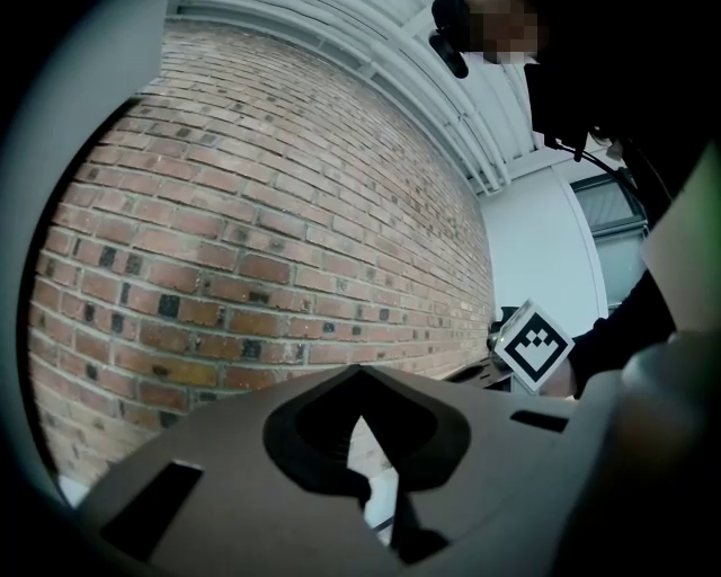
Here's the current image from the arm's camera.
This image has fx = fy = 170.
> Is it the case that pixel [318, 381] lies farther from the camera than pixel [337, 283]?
no
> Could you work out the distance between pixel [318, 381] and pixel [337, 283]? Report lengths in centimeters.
37.3
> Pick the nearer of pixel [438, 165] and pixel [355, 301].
pixel [355, 301]
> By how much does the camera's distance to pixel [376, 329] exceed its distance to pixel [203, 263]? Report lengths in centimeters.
23.9
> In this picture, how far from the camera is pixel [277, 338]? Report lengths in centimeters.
33.9
